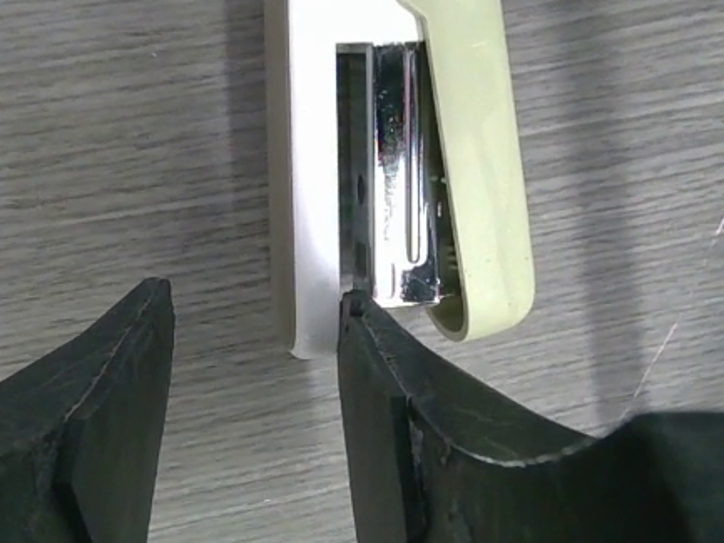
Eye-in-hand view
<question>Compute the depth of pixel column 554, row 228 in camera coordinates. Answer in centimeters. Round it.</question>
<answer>Somewhere near 18cm.</answer>
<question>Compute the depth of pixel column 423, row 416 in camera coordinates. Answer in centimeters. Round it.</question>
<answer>Somewhere near 8cm.</answer>
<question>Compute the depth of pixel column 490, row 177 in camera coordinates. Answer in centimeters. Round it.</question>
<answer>Somewhere near 14cm.</answer>
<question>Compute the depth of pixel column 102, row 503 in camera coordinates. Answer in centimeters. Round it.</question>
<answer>Somewhere near 8cm.</answer>
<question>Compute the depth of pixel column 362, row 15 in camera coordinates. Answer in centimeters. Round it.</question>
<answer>Somewhere near 13cm.</answer>
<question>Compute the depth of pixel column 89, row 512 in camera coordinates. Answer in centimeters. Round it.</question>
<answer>Somewhere near 8cm.</answer>
